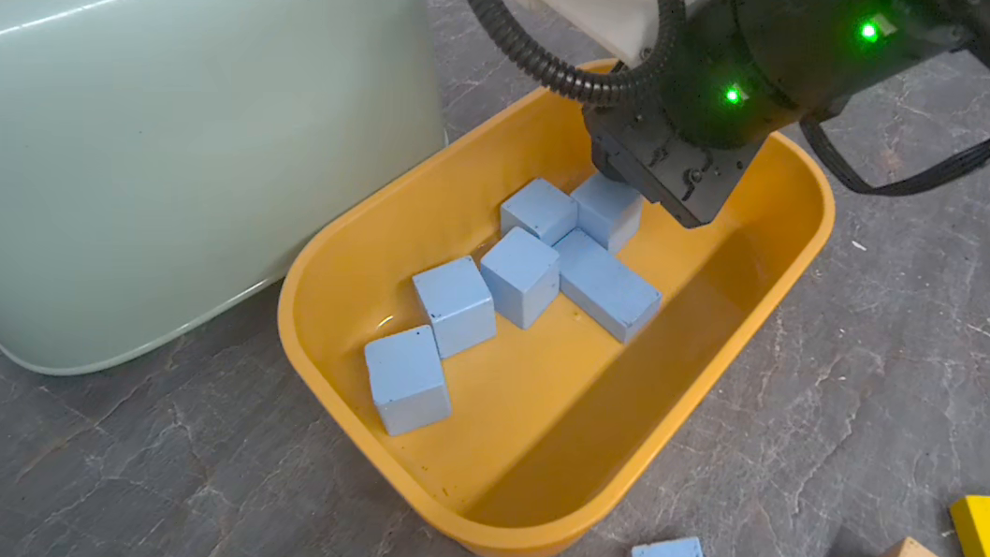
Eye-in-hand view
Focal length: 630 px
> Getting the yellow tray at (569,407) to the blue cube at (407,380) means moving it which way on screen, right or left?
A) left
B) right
A
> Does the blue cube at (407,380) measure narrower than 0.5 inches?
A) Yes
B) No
B
